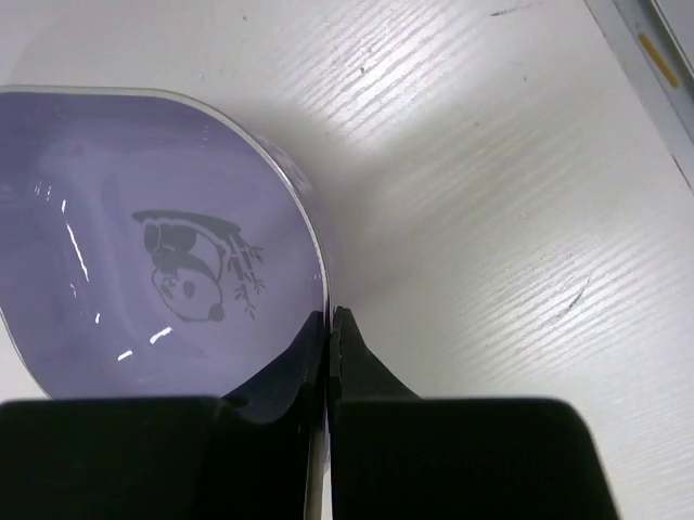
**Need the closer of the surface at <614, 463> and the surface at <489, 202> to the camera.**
The surface at <489, 202>

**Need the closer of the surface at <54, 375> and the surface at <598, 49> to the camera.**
The surface at <598, 49>

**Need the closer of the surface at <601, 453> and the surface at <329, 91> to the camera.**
The surface at <329, 91>

